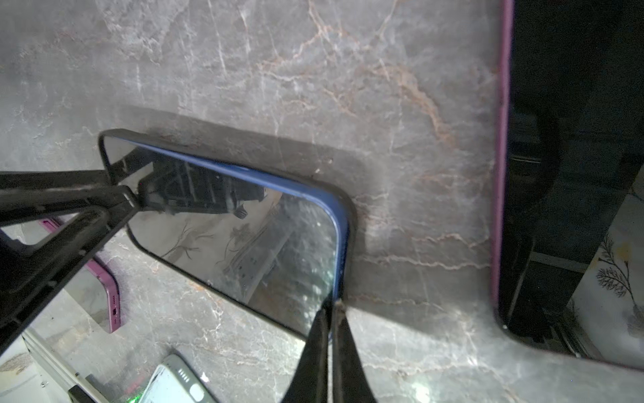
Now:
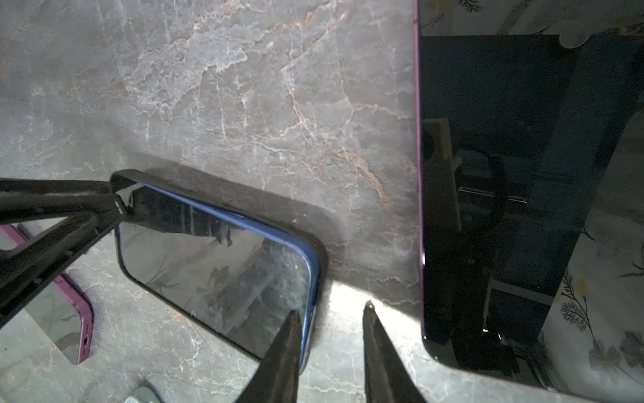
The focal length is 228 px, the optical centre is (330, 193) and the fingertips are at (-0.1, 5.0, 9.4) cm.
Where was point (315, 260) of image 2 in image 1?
[342, 216]
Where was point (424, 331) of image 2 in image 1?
[496, 299]
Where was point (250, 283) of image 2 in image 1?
[265, 247]
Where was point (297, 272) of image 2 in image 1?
[320, 230]
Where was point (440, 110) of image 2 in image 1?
out of view
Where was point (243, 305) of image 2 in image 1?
[261, 271]
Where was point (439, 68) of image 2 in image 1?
out of view
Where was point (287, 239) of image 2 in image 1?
[305, 191]
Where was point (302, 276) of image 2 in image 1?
[327, 235]
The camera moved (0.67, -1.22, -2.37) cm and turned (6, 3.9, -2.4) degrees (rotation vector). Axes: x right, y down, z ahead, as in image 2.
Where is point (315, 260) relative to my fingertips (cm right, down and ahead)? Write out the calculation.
In image 1: (342, 216)
Lens distortion: small, but non-square pixels can throw off triangulation
Estimated depth: about 10.0 cm
Right of the camera: about -0.7 cm
Down from the camera: about 2.7 cm
Offset = (right, down, depth) - fingertips = (-0.7, 2.7, 10.0) - (-0.1, 5.0, 9.4) = (-0.6, -2.3, 0.6) cm
Would the fingertips close on that exact spot? no
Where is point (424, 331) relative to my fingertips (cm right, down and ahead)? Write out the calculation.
In image 1: (496, 299)
Lens distortion: small
With the camera's turn undone = (496, 299) rotated by (-6, -3.9, 2.4) degrees = (477, 331)
Disparity in x = 477 - 424 = 53 px
Pixels from centre = 477 - 330 = 147 px
Depth = (focal length * move right - pixels from centre * move ahead) / disparity = (228 * 0.67 - 147 * (-2.37)) / 53 = (152.76 - (-348.39)) / 53 = 501.15 / 53 = 9.5 cm
Right of the camera: about 3.9 cm
Down from the camera: about 5.4 cm
Offset = (right, down, depth) - fingertips = (3.9, 5.4, 9.5) - (-0.1, 5.0, 9.4) = (4.0, 0.4, 0.1) cm
Would the fingertips close on that exact spot? maybe
